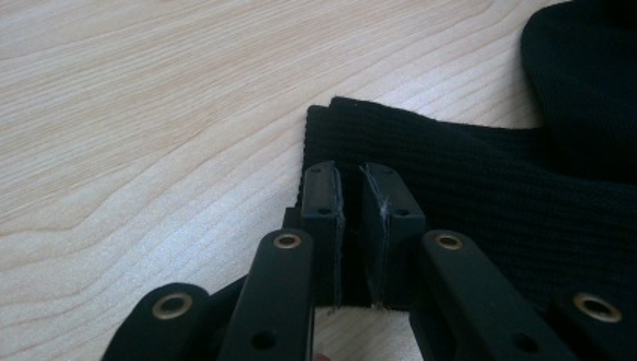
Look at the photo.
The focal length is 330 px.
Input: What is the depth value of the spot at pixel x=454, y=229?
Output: 0.098 m
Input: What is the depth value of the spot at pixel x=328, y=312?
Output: 0.100 m
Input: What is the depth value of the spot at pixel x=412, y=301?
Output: 0.075 m
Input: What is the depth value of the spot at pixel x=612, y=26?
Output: 0.158 m
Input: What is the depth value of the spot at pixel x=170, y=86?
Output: 0.147 m
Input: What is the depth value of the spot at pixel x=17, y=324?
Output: 0.105 m
